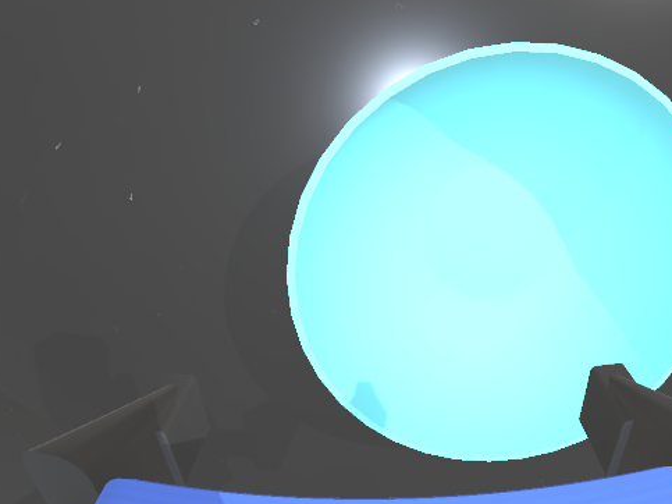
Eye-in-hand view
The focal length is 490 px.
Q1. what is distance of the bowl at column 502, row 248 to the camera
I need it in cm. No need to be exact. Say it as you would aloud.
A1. twenty-three centimetres

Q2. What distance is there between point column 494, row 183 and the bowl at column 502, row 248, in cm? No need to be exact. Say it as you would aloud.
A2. three centimetres

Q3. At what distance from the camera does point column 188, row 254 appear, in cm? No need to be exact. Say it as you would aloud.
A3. twenty-five centimetres

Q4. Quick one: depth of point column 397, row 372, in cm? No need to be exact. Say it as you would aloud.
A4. twenty-two centimetres

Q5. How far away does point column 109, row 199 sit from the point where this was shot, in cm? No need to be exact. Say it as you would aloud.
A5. twenty-five centimetres

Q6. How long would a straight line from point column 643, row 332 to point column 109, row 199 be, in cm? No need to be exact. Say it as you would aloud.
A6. twenty-eight centimetres

